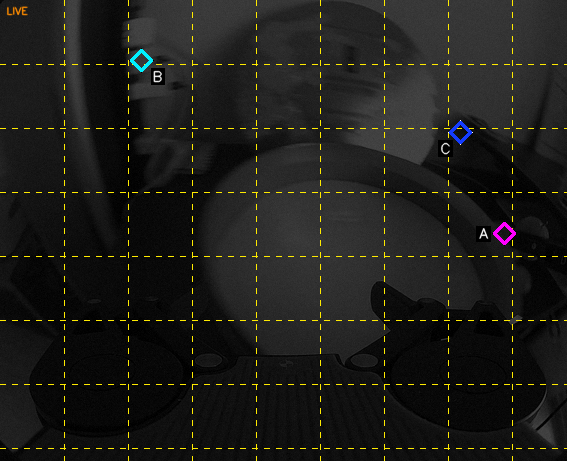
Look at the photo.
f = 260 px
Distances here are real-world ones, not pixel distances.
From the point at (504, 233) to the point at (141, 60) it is 62.5 centimeters.
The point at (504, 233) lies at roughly 31.1 centimeters from the camera.
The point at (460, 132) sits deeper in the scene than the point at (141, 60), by 24.9 centimeters.
